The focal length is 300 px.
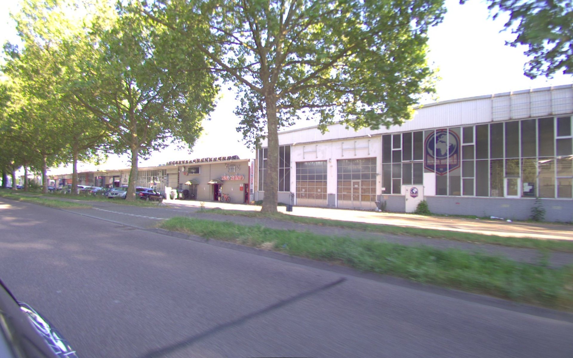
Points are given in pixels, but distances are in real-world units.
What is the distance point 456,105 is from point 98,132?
1379 inches

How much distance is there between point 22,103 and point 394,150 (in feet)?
139

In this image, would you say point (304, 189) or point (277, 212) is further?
point (304, 189)

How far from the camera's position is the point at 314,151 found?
29738 mm

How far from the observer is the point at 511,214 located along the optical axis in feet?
56.4

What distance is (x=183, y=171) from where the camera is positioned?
45.5 meters

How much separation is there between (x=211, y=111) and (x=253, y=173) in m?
14.2

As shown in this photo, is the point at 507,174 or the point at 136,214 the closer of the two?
the point at 136,214

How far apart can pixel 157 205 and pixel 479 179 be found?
20.7 meters

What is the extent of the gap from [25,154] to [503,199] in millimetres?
69608

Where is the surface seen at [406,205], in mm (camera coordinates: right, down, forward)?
(9755, 2068, 23300)

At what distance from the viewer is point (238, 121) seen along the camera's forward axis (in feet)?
65.5

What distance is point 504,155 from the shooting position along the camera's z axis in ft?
64.0

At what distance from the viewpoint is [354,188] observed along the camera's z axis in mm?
27143

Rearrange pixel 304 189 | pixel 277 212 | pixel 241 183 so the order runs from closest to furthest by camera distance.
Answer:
pixel 277 212 → pixel 304 189 → pixel 241 183

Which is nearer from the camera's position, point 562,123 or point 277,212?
point 277,212

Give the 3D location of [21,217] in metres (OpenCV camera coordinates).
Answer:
(-9.04, 1.32, 10.32)

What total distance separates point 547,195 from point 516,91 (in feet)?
21.8

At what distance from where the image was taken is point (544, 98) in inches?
721

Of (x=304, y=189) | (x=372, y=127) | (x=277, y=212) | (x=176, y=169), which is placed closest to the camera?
(x=277, y=212)

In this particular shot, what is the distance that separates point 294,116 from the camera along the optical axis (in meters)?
21.7

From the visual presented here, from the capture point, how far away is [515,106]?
19137 mm

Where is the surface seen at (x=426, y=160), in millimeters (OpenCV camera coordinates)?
(11017, -1337, 22737)
